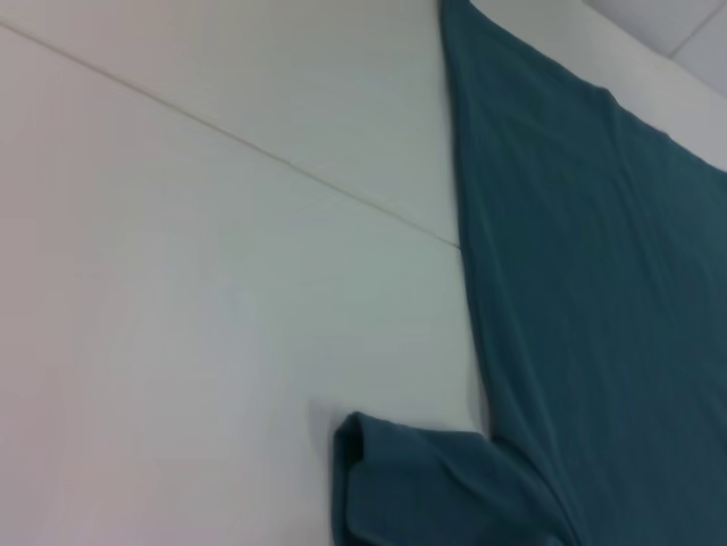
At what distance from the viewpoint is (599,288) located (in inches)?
15.59

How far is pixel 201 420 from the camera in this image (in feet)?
0.68

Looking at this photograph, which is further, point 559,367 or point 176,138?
point 559,367

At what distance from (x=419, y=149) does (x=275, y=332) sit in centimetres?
18.0

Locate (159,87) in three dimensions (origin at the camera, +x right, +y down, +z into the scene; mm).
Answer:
(-82, -80, 292)

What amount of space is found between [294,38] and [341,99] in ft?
0.15

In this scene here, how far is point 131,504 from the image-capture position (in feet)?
0.59

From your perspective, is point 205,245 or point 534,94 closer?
point 205,245

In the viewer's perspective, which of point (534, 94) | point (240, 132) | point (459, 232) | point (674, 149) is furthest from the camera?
point (674, 149)

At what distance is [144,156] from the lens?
10.30 inches

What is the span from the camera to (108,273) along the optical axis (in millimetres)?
220

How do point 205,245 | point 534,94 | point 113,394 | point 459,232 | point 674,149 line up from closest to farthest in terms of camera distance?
point 113,394 < point 205,245 < point 459,232 < point 534,94 < point 674,149

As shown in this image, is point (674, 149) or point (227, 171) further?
point (674, 149)

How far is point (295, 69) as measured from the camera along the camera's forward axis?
0.36 m

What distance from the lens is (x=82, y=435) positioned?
7.26 inches

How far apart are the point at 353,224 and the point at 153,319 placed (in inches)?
4.56

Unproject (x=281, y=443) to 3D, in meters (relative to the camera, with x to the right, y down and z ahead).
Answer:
(-0.024, 0.052, 0.217)

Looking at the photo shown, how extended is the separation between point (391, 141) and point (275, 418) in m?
0.20

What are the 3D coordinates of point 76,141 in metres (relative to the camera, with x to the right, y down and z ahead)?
(-0.099, -0.048, 0.247)

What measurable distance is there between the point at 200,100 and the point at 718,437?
1.010 feet

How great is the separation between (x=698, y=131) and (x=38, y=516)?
74.0 centimetres

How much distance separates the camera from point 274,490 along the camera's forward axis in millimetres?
206

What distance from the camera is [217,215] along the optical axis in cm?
26.4
